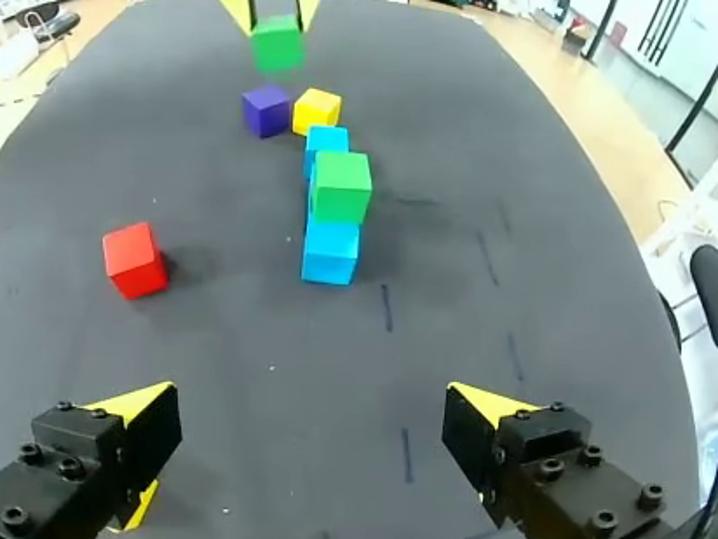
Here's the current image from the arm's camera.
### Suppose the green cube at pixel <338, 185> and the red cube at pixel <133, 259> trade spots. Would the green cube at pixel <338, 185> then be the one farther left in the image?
yes

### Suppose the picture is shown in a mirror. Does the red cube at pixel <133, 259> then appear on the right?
yes

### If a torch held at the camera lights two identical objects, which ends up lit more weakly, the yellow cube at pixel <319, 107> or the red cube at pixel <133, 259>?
the yellow cube

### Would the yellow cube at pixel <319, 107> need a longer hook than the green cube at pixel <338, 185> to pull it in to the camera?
yes

